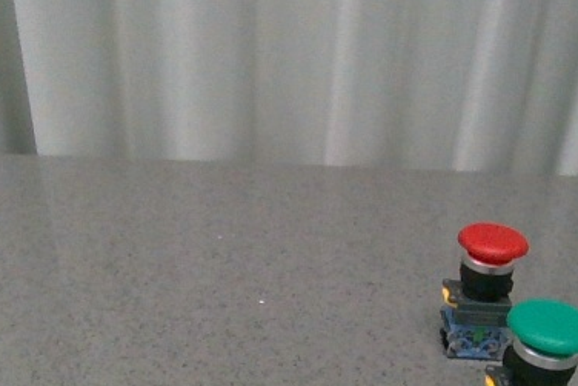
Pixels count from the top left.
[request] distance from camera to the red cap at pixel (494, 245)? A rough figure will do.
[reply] 13 inches.
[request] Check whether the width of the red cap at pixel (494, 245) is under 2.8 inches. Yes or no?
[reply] Yes.
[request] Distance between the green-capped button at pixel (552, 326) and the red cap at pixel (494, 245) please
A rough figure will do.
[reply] 3 inches.
